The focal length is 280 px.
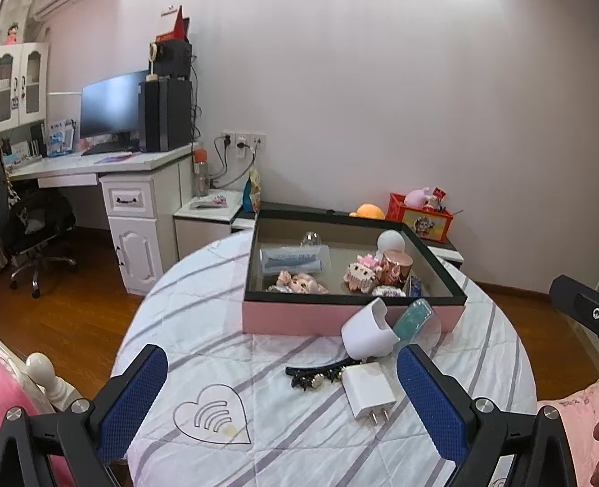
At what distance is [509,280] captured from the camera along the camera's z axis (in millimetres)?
1687

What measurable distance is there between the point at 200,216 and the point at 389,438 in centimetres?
123.4

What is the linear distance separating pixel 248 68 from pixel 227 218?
0.83m

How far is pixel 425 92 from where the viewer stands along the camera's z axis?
1248 millimetres

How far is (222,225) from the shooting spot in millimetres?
1259

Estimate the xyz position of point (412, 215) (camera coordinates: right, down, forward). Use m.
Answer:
(0.582, -0.153, 1.346)

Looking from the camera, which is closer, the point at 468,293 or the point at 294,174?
the point at 468,293

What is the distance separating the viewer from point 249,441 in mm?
180

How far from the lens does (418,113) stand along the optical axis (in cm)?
130.6

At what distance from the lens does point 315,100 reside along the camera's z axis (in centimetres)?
132.7

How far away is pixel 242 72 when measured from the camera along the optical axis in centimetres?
127.0

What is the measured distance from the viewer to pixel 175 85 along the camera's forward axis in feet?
3.56

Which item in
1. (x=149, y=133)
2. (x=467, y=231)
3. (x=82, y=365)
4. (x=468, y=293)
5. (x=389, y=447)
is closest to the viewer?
(x=389, y=447)

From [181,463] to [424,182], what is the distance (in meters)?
1.64

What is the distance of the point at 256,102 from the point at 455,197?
1266mm

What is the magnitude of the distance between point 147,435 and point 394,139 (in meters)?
1.56

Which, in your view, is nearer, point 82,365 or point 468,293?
point 468,293

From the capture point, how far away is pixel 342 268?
0.44 m

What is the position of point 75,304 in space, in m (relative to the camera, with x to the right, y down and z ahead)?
(-1.237, 0.314, 1.139)

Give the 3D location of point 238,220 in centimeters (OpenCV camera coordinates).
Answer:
(-29.1, -11.0, 131.2)

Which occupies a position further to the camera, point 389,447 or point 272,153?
point 272,153

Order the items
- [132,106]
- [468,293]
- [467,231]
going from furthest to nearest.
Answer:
[467,231] → [132,106] → [468,293]

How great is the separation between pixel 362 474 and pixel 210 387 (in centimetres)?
15.7
